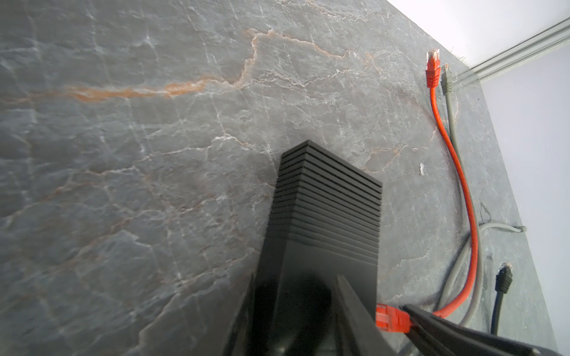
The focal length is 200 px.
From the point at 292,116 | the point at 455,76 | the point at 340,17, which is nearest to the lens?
the point at 292,116

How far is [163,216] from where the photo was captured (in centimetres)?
8.9

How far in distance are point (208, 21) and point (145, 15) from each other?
3.3cm

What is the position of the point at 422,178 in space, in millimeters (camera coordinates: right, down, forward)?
(151, 4, 227)

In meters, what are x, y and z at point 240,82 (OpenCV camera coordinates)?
(-0.030, -0.054, 0.124)

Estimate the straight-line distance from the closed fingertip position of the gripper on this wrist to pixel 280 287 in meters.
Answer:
0.01

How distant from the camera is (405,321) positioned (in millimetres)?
131

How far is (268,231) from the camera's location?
0.10 meters

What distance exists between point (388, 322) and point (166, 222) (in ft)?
0.45

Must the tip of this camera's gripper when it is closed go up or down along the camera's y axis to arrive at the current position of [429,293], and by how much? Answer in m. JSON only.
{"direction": "down", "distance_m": 0.053}

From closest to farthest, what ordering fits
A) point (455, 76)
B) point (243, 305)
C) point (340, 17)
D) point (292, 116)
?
point (243, 305) → point (292, 116) → point (340, 17) → point (455, 76)

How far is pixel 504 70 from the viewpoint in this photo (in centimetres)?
49.6

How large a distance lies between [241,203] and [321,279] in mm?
54

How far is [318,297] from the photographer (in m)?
0.09

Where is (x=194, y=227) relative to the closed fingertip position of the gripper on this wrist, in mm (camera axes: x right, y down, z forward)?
(-44, -28, 1)

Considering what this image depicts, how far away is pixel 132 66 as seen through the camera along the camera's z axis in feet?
0.31

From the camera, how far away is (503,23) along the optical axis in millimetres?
394

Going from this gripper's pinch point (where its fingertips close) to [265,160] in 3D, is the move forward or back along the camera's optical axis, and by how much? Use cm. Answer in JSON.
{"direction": "forward", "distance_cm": 2.9}

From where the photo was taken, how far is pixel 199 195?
0.325ft

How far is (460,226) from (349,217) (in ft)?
0.78

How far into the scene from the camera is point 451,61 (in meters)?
0.39

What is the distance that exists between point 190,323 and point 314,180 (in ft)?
0.27

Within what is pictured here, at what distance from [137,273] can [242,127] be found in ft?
0.27

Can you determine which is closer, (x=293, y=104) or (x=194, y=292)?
(x=194, y=292)

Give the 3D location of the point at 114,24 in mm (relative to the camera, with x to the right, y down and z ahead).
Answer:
(-82, -66, 94)

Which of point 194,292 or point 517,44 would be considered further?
point 517,44

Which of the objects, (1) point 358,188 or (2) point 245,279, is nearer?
(2) point 245,279
